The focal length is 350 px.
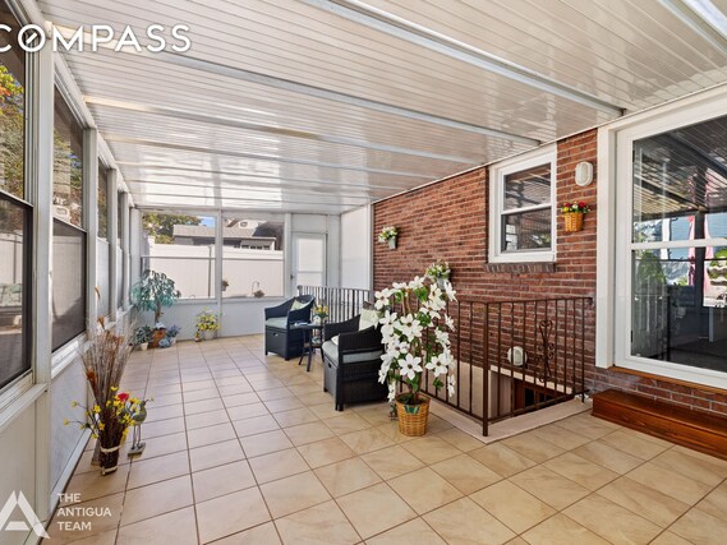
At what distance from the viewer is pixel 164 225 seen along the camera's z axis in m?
6.57

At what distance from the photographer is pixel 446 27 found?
6.04ft

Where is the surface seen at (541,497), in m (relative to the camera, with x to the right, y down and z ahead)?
(0.98, 1.23, 1.91)

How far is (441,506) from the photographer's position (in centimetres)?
186

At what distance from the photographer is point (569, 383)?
3293 mm

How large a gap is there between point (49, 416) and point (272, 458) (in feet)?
4.08

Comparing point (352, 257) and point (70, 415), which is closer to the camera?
point (70, 415)

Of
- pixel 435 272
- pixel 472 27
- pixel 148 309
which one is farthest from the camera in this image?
pixel 148 309

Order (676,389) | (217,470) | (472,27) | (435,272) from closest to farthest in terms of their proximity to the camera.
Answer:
1. (472,27)
2. (217,470)
3. (676,389)
4. (435,272)

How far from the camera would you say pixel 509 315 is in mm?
3886

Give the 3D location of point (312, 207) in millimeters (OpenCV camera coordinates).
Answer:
(-973, -1251, 6780)

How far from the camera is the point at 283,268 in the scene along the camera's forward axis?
7373mm

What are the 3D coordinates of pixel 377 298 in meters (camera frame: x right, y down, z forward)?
(0.11, 0.20, 2.72)

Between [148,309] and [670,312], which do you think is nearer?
[670,312]

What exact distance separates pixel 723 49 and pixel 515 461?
9.09ft

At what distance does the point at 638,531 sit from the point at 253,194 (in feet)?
18.2

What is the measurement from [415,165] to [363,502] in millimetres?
3529

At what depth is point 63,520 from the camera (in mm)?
1826

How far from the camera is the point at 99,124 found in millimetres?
3011

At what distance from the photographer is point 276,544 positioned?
161 centimetres

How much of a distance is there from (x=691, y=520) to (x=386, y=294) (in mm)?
2048

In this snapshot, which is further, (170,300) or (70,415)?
(170,300)

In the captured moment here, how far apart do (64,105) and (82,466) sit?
7.82ft
